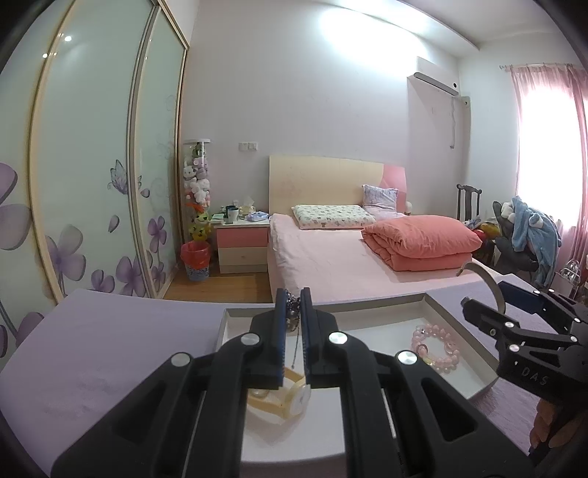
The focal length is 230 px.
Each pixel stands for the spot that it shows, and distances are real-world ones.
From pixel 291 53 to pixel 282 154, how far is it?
3.631 ft

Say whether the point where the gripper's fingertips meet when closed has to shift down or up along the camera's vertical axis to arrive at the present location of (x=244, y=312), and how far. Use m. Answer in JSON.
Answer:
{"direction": "down", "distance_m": 0.064}

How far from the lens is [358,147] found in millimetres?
2100

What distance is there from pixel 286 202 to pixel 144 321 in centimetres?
188.4

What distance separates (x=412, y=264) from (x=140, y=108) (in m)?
1.907

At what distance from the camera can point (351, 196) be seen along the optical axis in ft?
7.119

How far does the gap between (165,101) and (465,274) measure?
2503 millimetres

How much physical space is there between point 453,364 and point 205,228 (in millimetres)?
1946

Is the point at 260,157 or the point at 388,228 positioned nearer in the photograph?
the point at 388,228

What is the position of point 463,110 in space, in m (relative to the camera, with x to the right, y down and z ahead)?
(2.396, -1.822, 2.095)

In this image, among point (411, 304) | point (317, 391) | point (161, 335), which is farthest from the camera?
point (411, 304)

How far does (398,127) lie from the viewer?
2.085 meters

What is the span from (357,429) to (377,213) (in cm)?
210.5

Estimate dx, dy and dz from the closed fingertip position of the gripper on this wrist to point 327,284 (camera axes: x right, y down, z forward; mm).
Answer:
(157, 170, 893)

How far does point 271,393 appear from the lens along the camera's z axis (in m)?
0.170

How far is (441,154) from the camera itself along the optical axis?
226.9cm

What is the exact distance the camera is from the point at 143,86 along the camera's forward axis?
3.174ft

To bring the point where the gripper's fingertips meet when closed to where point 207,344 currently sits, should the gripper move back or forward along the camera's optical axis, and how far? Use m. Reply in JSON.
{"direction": "forward", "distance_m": 0.128}

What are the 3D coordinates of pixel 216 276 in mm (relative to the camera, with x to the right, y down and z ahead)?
(-673, 320, 1880)

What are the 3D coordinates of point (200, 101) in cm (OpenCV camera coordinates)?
(-87.9, -131.4, 171.8)

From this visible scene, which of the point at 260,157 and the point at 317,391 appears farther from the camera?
the point at 260,157

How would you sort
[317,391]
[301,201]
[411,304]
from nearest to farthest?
[317,391] → [411,304] → [301,201]

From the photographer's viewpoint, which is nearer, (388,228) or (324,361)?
(324,361)

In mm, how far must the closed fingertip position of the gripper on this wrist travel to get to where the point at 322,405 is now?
147

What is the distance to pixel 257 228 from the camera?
1.827 metres

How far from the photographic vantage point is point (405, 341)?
0.266 m

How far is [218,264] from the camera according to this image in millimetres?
1987
